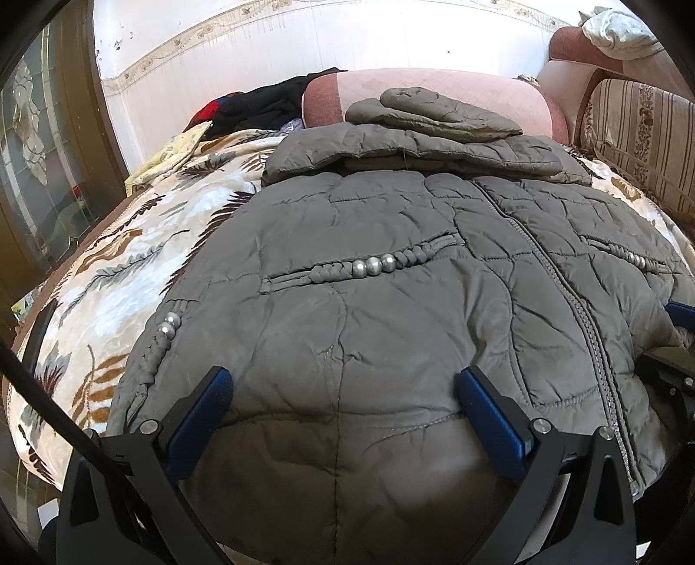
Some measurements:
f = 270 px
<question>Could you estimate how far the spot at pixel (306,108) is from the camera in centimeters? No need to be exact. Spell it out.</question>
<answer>Sixty-one centimetres</answer>
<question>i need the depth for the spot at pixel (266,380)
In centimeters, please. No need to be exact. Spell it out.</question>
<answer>Eleven centimetres</answer>
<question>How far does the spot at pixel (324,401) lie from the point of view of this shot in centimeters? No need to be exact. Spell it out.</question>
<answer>Eleven centimetres</answer>
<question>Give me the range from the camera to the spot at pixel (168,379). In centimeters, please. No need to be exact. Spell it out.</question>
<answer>Eleven centimetres</answer>
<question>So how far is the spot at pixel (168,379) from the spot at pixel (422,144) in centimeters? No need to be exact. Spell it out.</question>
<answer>Thirty-two centimetres</answer>
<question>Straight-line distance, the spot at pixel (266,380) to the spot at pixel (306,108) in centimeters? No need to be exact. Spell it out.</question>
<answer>Seventy-four centimetres</answer>
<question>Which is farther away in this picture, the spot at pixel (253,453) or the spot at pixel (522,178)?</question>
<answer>The spot at pixel (522,178)</answer>
